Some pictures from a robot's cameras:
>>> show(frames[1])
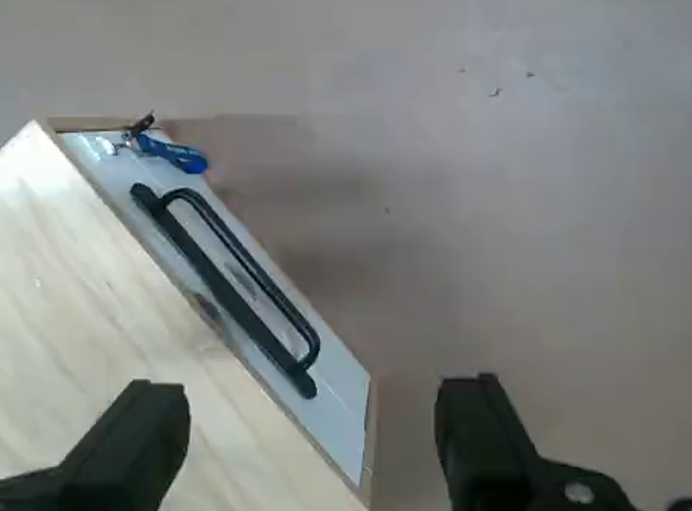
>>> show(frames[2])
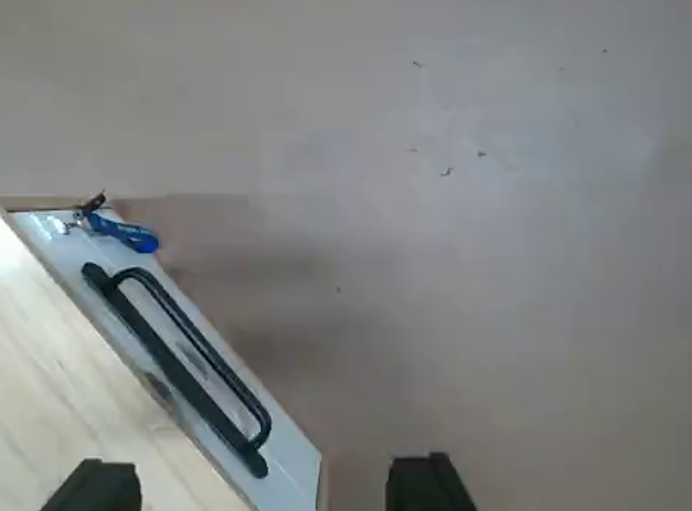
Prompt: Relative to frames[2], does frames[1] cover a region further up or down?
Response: down

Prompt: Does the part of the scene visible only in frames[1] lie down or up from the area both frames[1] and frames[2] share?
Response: down

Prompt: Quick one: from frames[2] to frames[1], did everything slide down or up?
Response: up

